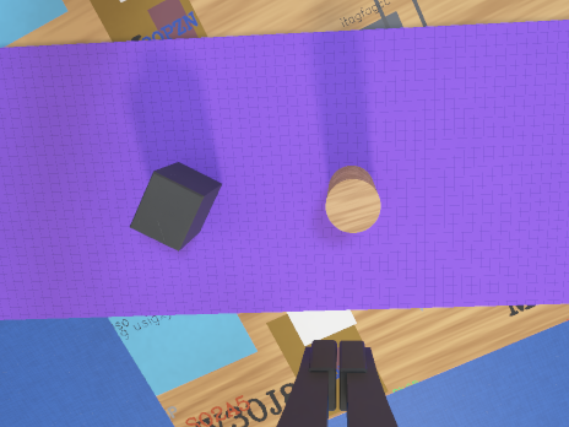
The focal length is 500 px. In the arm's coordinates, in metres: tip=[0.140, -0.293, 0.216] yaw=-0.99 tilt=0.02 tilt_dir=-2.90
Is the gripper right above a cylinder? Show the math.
Cylinder: pixel (352, 200)
Going straight down, the gripper lands at: (341, 200)
Gap right in the picture ≈ 0.009 m
Gap up in the picture ≈ -0.001 m
Picture right, in the arm's axes = (cos(yaw), sin(yaw)) = (cos(-0.99), sin(-0.99)) = (0.549, -0.836)
Picture up, in the arm's axes = (-sin(yaw), cos(yaw)) = (0.836, 0.549)
Move = gap right × picture right + gap up × picture up = 0.009 × (0.549, -0.836) + (-0.001) × (0.836, 0.549) = (0.004, -0.008) m
Target = tip + move = (0.140, -0.293) + (0.004, -0.008) = (0.144, -0.301) m
Distance to move = √(0.004² + (-0.008)²) = 0.009 m
Lined up (within 0.02 m)? 0.009 < 0.02, so yes
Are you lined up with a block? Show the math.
Block: pixel (175, 205)
Going straight down, the gripper lands at: (341, 200)
Gap right in the picture ≈ -0.128 m
Gap up in the picture ≈ -0.009 m
Picture right, in the arm's axes = (cos(yaw), sin(yaw)) = (cos(-0.99), sin(-0.99)) = (0.549, -0.836)
Picture up, in the arm's axes = (-sin(yaw), cos(yaw)) = (0.836, 0.549)
Move = gap right × picture right + gap up × picture up = -0.128 × (0.549, -0.836) + (-0.009) × (0.836, 0.549) = (-0.078, 0.102) m
Target = tip + move = (0.140, -0.293) + (-0.078, 0.102) = (0.062, -0.191) m
Distance to move = √((-0.078)² + 0.102²) = 0.128 m
Lined up (within 0.02 m)? 0.128 ≥ 0.02, so no
